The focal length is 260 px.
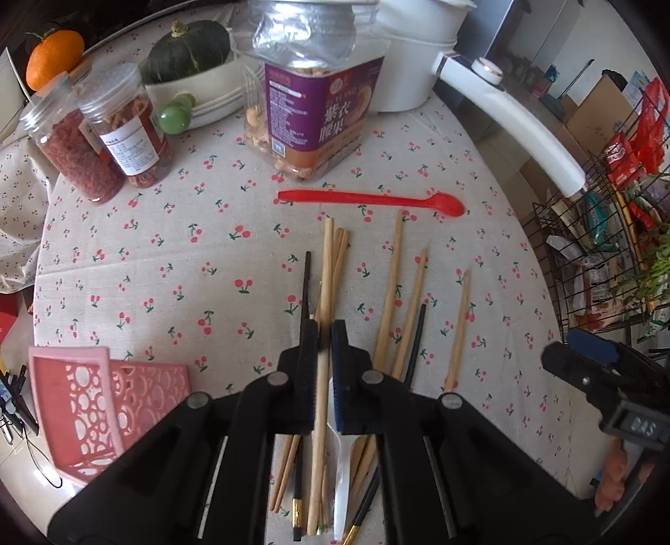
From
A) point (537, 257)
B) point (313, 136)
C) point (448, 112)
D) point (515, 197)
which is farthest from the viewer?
point (515, 197)

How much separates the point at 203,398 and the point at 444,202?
0.832ft

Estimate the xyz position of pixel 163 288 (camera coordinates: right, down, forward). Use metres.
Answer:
(-0.130, 0.020, 0.180)

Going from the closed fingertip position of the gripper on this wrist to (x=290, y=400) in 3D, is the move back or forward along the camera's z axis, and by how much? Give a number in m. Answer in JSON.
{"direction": "back", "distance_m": 0.059}

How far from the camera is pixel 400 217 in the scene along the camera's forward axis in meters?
0.223

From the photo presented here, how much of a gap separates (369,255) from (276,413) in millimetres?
162

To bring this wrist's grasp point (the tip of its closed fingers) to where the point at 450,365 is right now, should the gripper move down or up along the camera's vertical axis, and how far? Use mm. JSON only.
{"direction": "down", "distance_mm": 50}

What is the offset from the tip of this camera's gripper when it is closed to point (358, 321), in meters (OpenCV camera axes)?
(0.026, 0.009, 0.060)

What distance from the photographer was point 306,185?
226mm

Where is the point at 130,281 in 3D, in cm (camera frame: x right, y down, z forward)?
(-16.8, 1.6, 17.7)

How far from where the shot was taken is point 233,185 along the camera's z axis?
0.715 ft

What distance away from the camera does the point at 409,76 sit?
20.8 cm

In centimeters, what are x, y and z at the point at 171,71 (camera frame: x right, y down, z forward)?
(-15.1, -19.0, 16.8)

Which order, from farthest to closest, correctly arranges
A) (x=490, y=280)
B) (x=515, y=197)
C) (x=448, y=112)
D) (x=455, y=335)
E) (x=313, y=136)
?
(x=515, y=197) > (x=448, y=112) > (x=490, y=280) > (x=455, y=335) > (x=313, y=136)

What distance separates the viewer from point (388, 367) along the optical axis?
17.9cm

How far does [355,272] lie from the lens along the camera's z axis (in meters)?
0.204

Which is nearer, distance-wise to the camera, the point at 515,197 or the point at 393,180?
the point at 393,180

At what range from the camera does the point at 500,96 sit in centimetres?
17.1

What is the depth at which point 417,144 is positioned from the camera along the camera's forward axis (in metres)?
0.263

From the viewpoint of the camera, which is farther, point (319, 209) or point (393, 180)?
point (393, 180)

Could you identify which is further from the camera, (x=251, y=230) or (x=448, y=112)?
(x=448, y=112)

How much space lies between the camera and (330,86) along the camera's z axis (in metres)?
0.134

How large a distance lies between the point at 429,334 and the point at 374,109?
0.241 meters

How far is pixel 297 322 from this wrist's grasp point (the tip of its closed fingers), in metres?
0.059

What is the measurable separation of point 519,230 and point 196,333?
13.73 inches

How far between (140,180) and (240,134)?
115 millimetres

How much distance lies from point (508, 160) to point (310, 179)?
0.958 m
